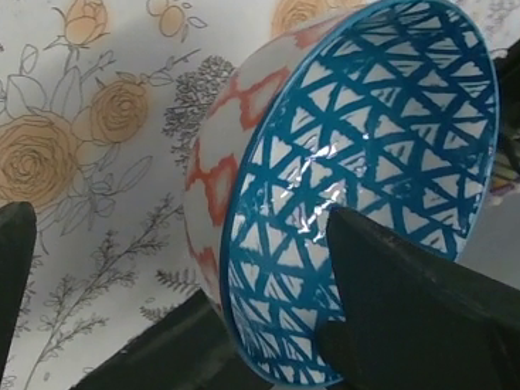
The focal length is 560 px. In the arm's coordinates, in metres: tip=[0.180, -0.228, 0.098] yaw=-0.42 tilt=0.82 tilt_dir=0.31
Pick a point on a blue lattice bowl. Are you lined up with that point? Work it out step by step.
Blue lattice bowl: pixel (380, 126)
Where the gripper would land, going straight down: (179, 217)
Offset right in the picture ≈ 0.092 m
Offset up in the picture ≈ 0.006 m
Picture right, in the arm's axes = (cos(yaw), sin(yaw)) = (cos(-0.42), sin(-0.42)) = (0.913, -0.408)
Picture up, in the arm's axes = (-sin(yaw), cos(yaw)) = (0.408, 0.913)
Move = offset right * picture right + offset up * picture up = 0.092 * (0.913, -0.408) + 0.006 * (0.408, 0.913) = (0.086, -0.032) m
Goal = tip + move = (0.180, -0.228) + (0.086, -0.032) = (0.266, -0.260) m
Distance to move = sqrt(0.086^2 + (-0.032)^2) = 0.092 m
Lined up (within 0.02 m)? 0.092 >= 0.02, so no
